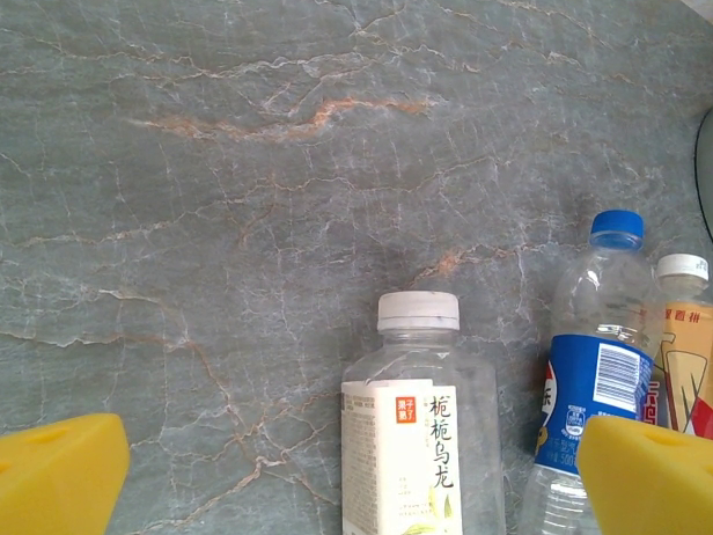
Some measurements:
Q: How far does the surface at (112, 155) sit from the surface at (677, 440)?
A: 8.6 inches
Q: How far does the surface at (167, 483) sit from the surface at (159, 409)?
A: 1.2 inches
Q: How far does the surface at (147, 52) sit from the surface at (495, 295)?
A: 9.3 inches
